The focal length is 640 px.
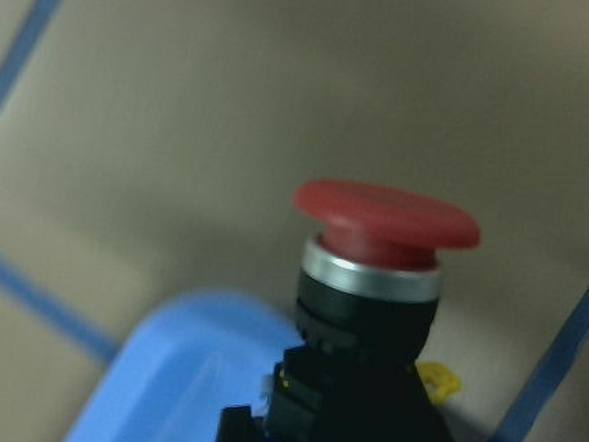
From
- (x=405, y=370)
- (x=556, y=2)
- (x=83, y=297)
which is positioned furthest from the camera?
(x=83, y=297)

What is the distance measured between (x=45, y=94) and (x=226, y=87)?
77 millimetres

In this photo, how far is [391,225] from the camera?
0.122 meters

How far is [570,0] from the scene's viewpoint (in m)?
0.242

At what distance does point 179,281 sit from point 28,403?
0.271 feet

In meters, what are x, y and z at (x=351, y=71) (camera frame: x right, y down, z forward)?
(0.022, -0.059, 0.251)

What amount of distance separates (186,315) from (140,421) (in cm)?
4.1

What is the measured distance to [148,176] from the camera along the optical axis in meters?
0.260

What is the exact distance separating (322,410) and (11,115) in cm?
20.2

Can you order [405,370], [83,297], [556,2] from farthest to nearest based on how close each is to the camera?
[83,297] → [556,2] → [405,370]

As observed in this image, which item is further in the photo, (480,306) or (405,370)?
(480,306)

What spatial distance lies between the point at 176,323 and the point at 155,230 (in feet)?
0.137

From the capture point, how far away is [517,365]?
9.61 inches

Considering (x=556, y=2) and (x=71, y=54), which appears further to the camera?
(x=71, y=54)

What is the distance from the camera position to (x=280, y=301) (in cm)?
25.4

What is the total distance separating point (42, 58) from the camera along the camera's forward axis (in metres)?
0.265

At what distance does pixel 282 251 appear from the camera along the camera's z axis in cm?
25.4

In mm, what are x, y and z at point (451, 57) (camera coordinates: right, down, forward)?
(60, -63, 247)

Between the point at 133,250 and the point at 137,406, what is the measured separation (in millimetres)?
63

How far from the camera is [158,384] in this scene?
23.1cm

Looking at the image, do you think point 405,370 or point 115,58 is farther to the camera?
point 115,58

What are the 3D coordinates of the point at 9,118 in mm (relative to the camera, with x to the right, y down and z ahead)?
(-120, -43, 267)

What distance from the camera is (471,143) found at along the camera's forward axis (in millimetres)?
246
